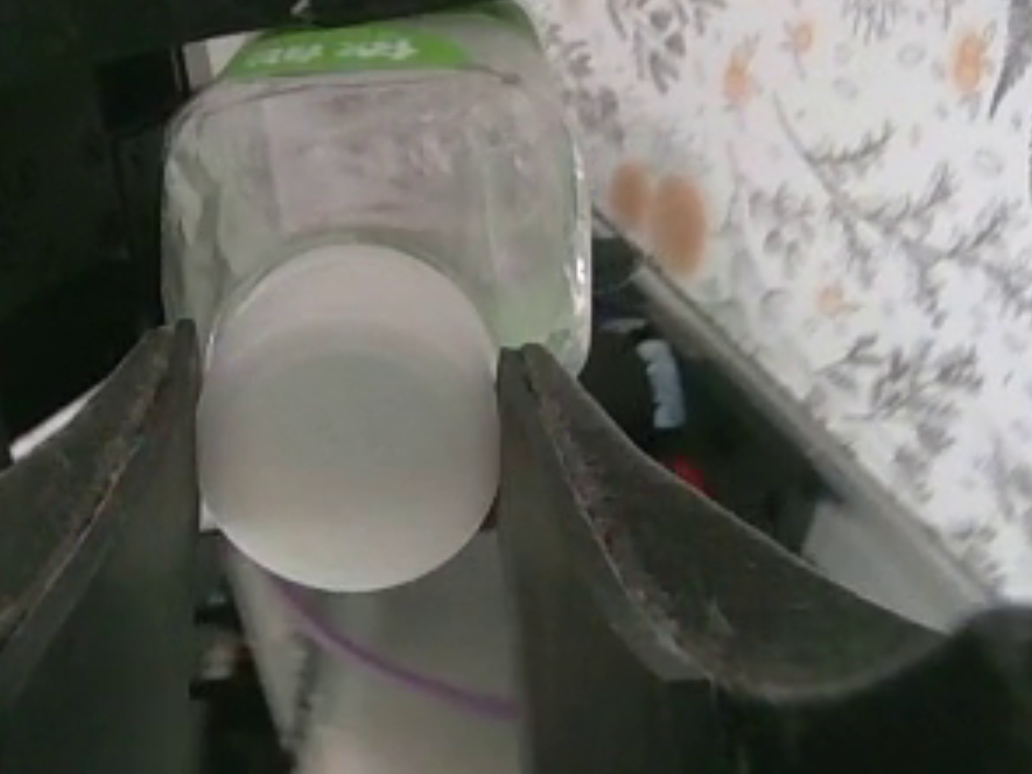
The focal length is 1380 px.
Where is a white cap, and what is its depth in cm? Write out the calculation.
Position in the image: (348, 415)
Edge pixels: (346, 246), (346, 590)
Apparent size = 590 - 246 = 344 px
Actual size ~ 3.7 cm
Distance = focal length * actual size / apparent size = 1380 * 3.7 / 344 = 14.8 cm
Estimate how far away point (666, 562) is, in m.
0.085
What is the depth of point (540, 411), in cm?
12.0
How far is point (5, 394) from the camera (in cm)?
23.6
